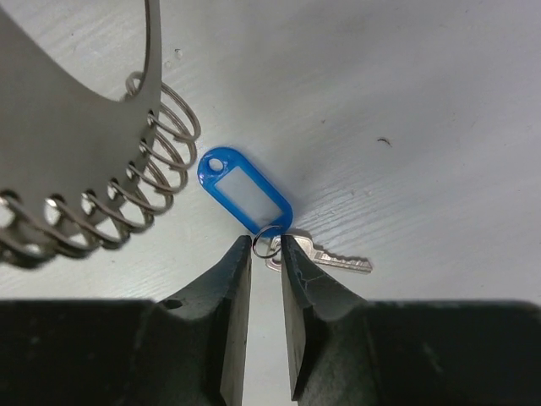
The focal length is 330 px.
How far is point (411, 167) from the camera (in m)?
0.135
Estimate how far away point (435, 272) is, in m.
0.164
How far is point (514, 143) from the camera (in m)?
0.130
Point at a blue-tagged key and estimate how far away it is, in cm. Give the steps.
Position in the image: (226, 173)
Opposite edges: (206, 154), (283, 232)
Apparent size = √((283 − 206)² + (232 − 154)²) = 110 px
Real size ≈ 4.9 cm
Distance from the camera = focal length × real size ÷ apparent size = 330 × 4.9 ÷ 110 = 14.7 cm
